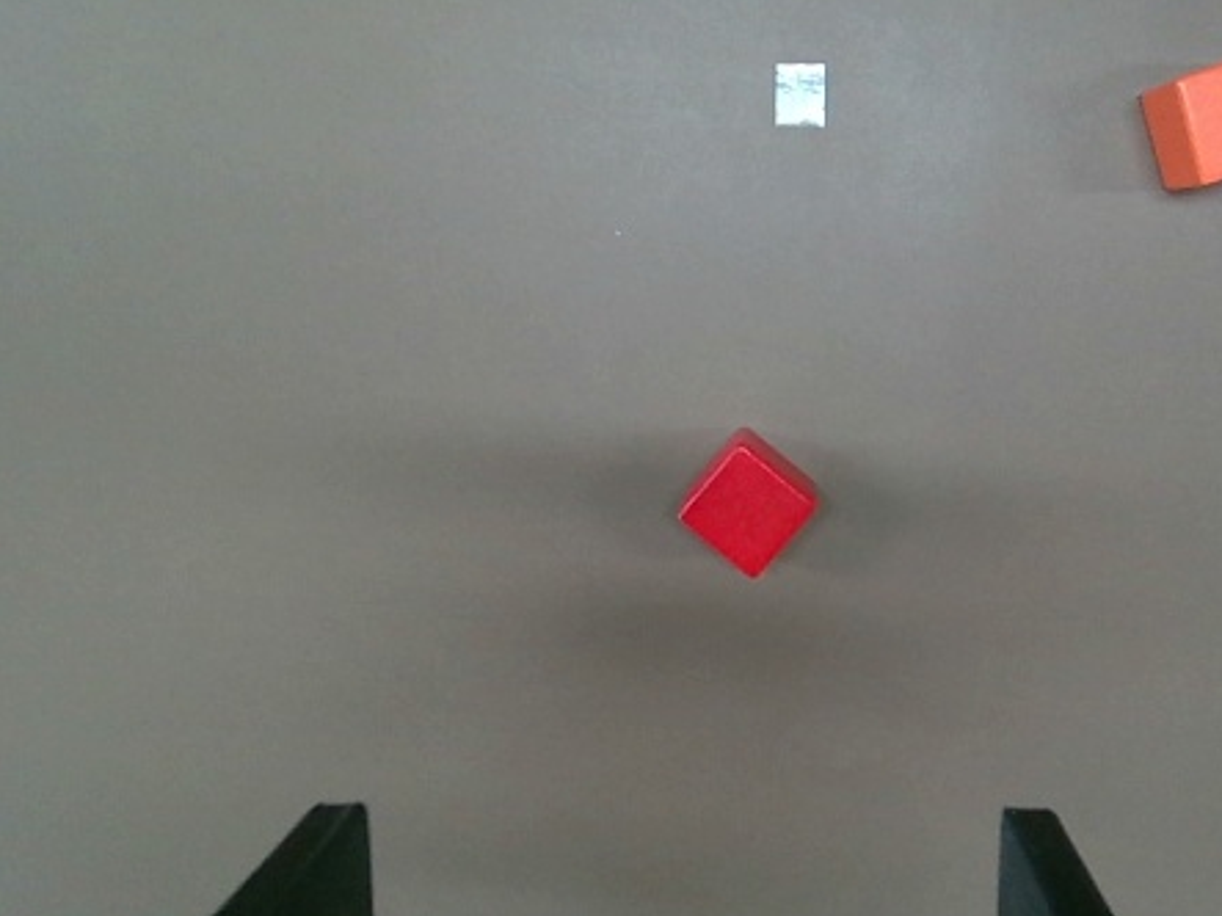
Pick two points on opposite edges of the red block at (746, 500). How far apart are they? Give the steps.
Actual size ~ 5.3 cm
Edges: (706, 467), (791, 537)
Size in pixels = sqrt((791 - 706)**2 + (537 - 467)**2) = 110 px
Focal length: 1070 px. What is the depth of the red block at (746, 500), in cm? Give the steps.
Distance = focal length * actual size / size in pixels = 1070 * 5.3 / 110 = 51.6 cm
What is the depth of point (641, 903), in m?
0.596
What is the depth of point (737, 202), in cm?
52.9
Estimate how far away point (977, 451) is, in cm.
55.0
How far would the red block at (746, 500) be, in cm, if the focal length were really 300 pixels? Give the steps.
Distance = focal length * actual size / size in pixels = 300 * 5.3 / 110 = 14.5 cm
